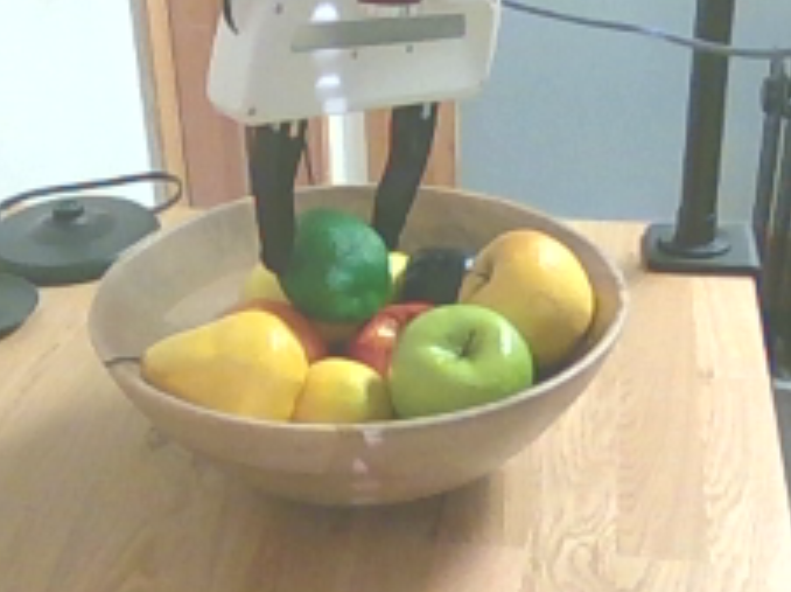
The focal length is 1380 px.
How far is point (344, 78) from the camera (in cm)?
77.4
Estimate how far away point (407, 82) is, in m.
0.81
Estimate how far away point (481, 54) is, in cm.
84.1
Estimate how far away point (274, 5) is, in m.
0.72
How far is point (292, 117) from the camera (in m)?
0.77
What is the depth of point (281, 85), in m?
0.74
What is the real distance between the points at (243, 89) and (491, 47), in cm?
19.0
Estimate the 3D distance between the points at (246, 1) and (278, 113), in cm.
6.4
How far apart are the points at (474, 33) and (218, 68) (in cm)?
17.8
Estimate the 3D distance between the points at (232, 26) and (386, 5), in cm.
9.0
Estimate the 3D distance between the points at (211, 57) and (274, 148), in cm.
6.6
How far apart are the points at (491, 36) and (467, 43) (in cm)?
1.8
